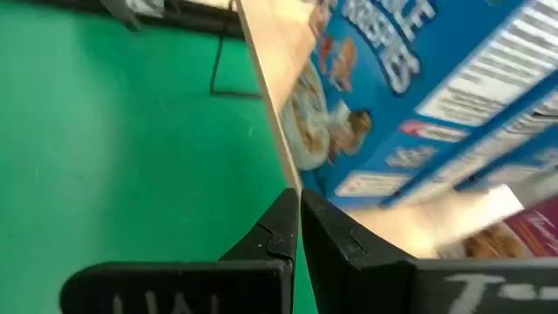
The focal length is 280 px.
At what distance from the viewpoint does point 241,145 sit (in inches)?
13.85

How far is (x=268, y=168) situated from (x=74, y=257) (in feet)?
0.672

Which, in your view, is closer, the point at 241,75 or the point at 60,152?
the point at 60,152

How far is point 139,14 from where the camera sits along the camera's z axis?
1.339ft

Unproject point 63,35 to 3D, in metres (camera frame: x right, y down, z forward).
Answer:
(-0.273, -0.152, 0.357)

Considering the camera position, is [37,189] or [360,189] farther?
[37,189]

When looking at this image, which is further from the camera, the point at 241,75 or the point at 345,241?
the point at 241,75

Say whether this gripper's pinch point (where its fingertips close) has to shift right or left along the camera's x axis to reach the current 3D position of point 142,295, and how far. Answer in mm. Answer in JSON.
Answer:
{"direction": "left", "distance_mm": 27}

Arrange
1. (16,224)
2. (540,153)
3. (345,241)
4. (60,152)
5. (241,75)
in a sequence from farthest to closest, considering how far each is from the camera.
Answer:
(241,75)
(60,152)
(16,224)
(540,153)
(345,241)

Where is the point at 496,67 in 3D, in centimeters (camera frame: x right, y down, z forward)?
(6.5, -2.6, 8.3)

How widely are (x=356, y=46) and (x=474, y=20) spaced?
0.158ft

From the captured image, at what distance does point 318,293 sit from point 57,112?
1.086ft

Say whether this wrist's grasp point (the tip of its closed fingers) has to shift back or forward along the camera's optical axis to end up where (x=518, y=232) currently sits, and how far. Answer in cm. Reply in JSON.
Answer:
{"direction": "forward", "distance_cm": 2.0}

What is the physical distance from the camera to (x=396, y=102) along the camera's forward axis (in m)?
0.100

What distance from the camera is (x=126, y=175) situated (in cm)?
27.8

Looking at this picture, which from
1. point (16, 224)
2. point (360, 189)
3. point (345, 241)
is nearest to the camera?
point (345, 241)

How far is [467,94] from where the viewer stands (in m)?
0.090

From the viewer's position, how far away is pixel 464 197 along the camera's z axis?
8.05 inches

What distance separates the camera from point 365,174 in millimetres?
121

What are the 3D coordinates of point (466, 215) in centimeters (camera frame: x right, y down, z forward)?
(13.1, 4.2, 19.4)

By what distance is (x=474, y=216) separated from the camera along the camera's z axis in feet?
0.642

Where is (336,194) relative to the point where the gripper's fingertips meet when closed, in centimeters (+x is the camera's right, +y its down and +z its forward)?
(1.7, 0.0, 2.1)

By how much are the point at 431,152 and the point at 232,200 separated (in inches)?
8.78

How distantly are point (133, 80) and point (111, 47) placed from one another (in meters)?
0.067

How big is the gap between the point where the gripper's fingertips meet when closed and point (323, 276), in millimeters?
38

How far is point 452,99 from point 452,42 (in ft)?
0.060

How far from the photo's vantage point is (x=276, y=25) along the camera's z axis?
10.08 inches
